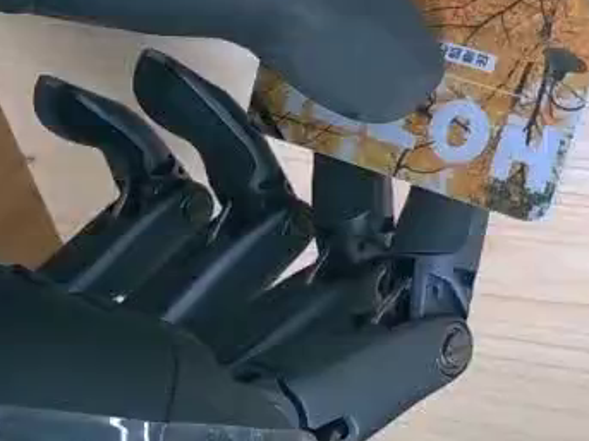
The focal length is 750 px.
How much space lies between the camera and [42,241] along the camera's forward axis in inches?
11.00

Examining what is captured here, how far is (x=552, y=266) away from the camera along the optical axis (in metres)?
0.211

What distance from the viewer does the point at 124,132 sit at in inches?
6.60

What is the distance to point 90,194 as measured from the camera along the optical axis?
272 millimetres

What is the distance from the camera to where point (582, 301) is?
21.4cm
